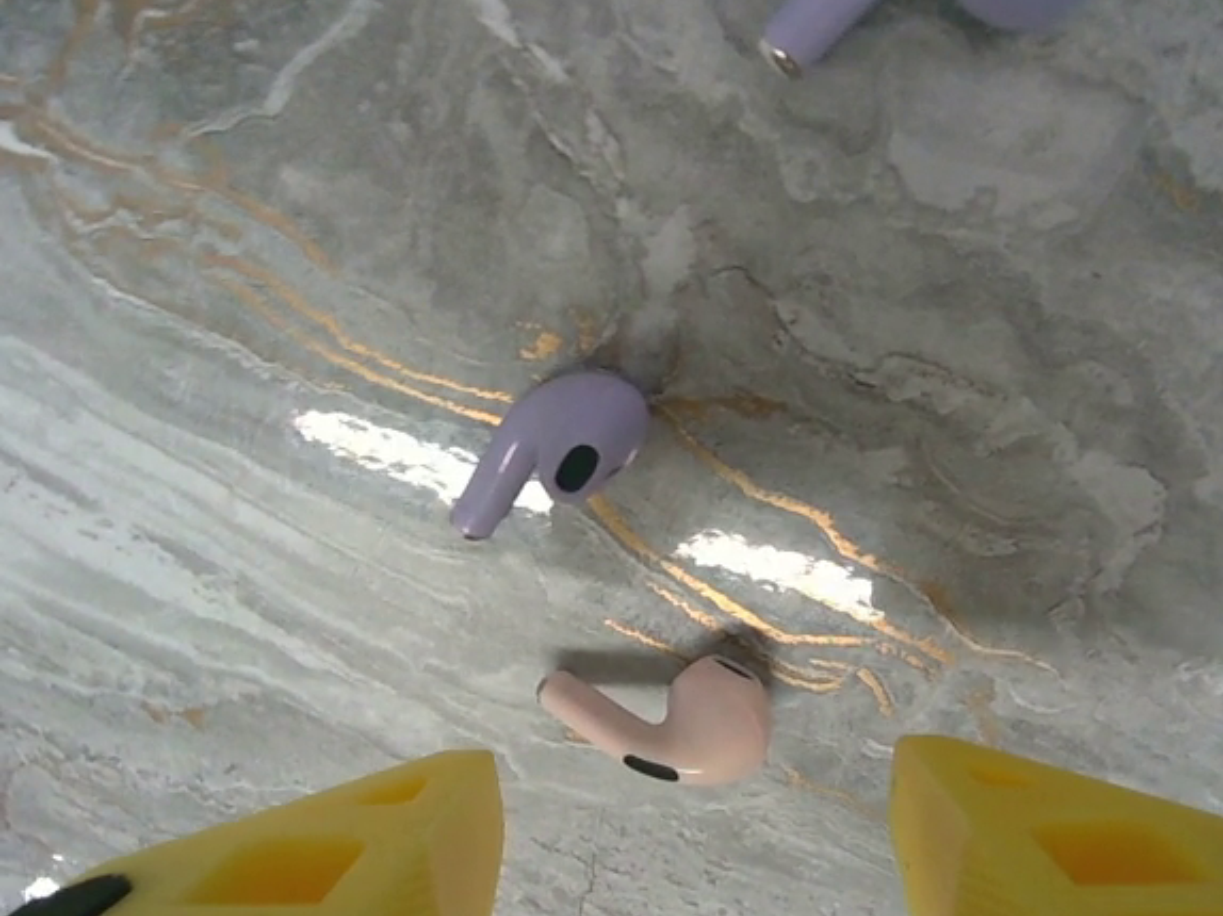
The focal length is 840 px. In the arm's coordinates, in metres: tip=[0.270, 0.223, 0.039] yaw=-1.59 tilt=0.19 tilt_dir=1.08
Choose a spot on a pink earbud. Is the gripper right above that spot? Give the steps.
Pink earbud: pixel (672, 727)
Going straight down, the gripper lands at: (719, 673)
Gap right in the image ≈ -0.007 m
Gap up in the image ≈ -0.008 m
Image right, in the arm's axes = (cos(yaw), sin(yaw)) = (cos(-1.59), sin(-1.59)) = (-0.019, -1.000)
Image up, in the arm's axes = (-sin(yaw), cos(yaw)) = (1.000, -0.019)
Move = gap right · image right + gap up · image up = -0.007 · (-0.019, -1.000) + (-0.008) · (1.000, -0.019) = (-0.008, 0.007) m
Goal = tip + move = (0.270, 0.223) + (-0.008, 0.007) = (0.262, 0.230) m
Length of the move = √((-0.008)² + 0.007²) = 0.011 m
Lined up (within 0.02 m)? 0.011 < 0.02, so yes
